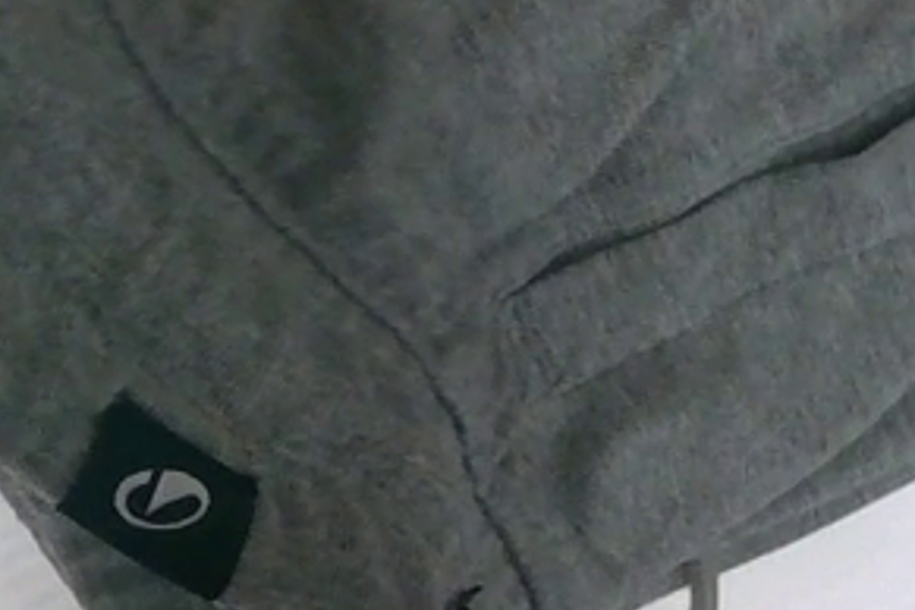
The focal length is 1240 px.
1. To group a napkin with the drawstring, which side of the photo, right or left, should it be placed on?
right
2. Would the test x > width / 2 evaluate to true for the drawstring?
yes
